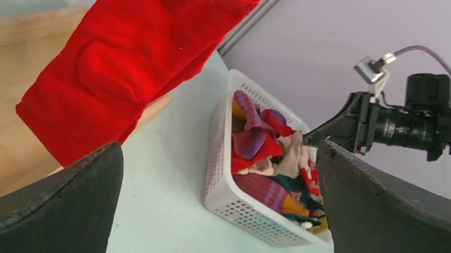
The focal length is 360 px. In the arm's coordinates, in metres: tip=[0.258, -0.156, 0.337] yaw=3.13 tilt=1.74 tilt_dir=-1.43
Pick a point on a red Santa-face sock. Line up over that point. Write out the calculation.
Red Santa-face sock: at (132, 44)
Where the gripper would land: below the picture
Offset right in the picture ≈ -0.041 m
Offset up in the picture ≈ 0.103 m
Picture right, in the arm's axes = (cos(yaw), sin(yaw)) = (cos(3.13), sin(3.13)) = (-1.000, 0.012)
Picture up, in the arm's axes = (-sin(yaw), cos(yaw)) = (-0.012, -1.000)
Move = offset right * picture right + offset up * picture up = -0.041 * (-1.000, 0.012) + 0.103 * (-0.012, -1.000) = (0.040, -0.103) m
New position = tip + move = (0.258, -0.156) + (0.040, -0.103) = (0.298, -0.259) m
Length of the move = sqrt(0.040^2 + (-0.103)^2) = 0.110 m
Lined up before moving (within 0.02 m)? 0.110 >= 0.02, so no
